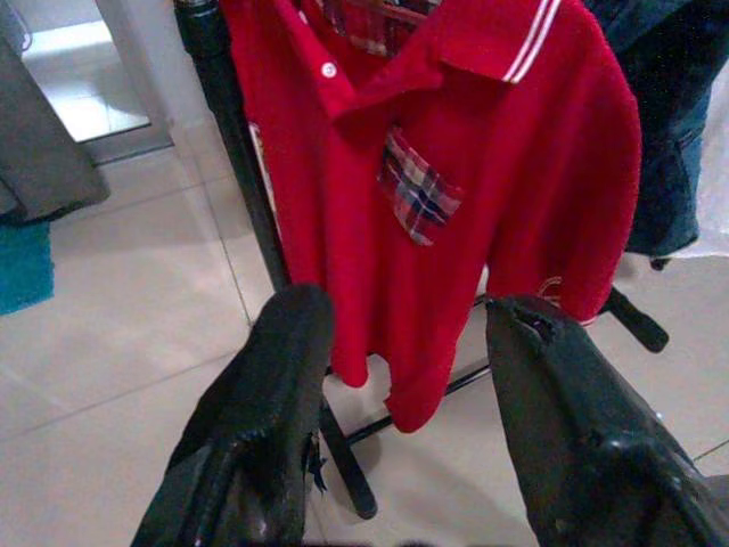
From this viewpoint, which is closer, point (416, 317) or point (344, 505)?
point (416, 317)

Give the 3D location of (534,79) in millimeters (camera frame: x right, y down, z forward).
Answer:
(89, -106, 247)

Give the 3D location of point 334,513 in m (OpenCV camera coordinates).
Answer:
(-0.057, 0.380, 0.736)

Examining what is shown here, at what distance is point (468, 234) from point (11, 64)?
952 millimetres

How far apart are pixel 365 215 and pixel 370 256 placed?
57 mm

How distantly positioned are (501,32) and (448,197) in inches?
5.17

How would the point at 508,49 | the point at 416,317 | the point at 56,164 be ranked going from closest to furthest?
the point at 508,49
the point at 416,317
the point at 56,164

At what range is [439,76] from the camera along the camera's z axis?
275mm

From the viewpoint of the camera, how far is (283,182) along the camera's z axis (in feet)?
1.68

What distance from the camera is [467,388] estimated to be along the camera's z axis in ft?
2.77

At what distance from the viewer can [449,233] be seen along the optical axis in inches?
14.57

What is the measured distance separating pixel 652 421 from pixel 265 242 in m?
0.40

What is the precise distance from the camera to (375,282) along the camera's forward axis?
512 millimetres

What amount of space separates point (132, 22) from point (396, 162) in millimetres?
906

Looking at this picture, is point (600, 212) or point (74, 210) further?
point (74, 210)

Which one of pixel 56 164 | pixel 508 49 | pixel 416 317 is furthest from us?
pixel 56 164

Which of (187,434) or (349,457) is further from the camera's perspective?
(349,457)

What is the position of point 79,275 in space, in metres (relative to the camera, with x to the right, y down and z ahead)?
(-0.624, -0.002, 0.980)

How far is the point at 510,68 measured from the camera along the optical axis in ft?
0.80

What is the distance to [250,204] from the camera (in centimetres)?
39.3

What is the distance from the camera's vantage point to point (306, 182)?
0.48m

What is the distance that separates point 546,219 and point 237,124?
0.23m

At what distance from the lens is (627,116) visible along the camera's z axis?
0.783 feet
